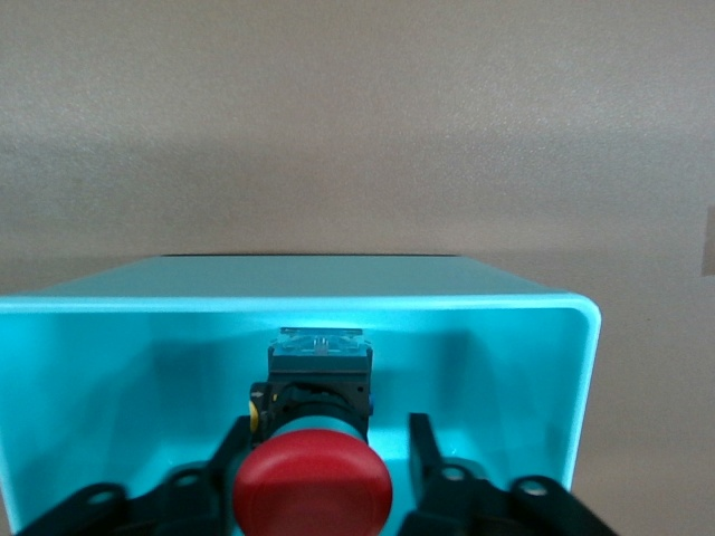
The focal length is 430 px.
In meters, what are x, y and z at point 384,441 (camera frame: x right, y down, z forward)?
(0.011, 0.076, 0.193)

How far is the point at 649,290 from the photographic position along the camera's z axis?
18.4 centimetres

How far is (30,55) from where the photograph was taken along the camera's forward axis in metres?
0.144

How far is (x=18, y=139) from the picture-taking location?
15.0 centimetres

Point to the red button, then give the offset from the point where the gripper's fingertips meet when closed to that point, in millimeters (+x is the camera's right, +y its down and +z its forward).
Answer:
[314,486], offset (-1, -12, -63)

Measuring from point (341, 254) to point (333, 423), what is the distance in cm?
7.5

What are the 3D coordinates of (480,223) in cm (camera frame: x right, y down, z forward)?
(4.7, -1.9, 17.1)

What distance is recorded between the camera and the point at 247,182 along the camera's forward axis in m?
0.160

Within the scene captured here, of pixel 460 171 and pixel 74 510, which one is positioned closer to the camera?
pixel 74 510

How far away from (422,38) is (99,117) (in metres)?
0.117

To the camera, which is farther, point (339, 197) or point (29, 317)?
point (339, 197)

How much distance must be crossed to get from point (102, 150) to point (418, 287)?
12.4cm

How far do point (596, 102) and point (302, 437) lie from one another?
15.7cm

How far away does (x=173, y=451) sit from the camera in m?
0.183

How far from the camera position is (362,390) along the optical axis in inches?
5.40

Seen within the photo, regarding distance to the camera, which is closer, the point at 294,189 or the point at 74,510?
the point at 74,510

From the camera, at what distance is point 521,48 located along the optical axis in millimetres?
154

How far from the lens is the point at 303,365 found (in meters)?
0.138

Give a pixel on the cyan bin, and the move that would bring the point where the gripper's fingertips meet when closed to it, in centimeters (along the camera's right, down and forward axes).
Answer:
(336, 303), offset (0.5, -5.5, -6.1)
